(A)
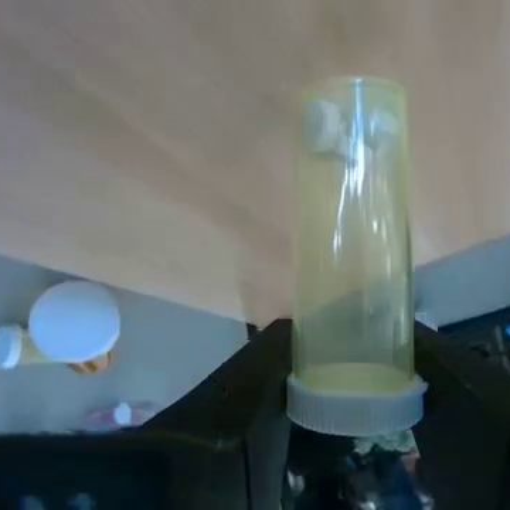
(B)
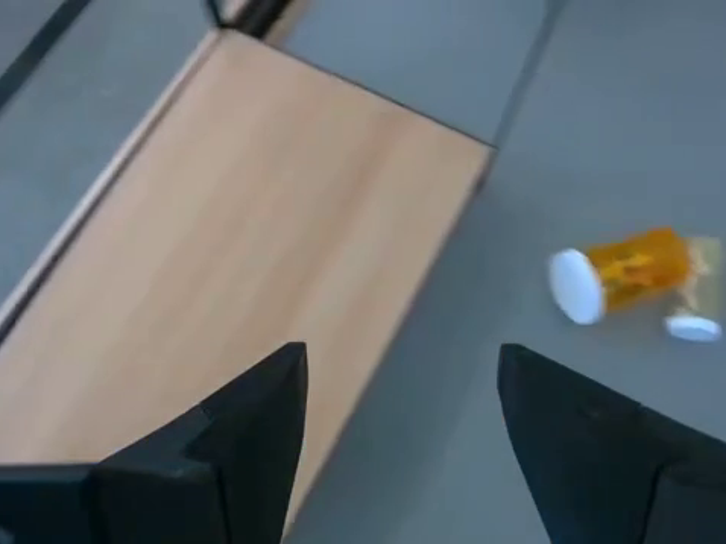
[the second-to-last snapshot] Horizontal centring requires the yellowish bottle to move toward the left.
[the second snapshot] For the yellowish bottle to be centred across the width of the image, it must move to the left.
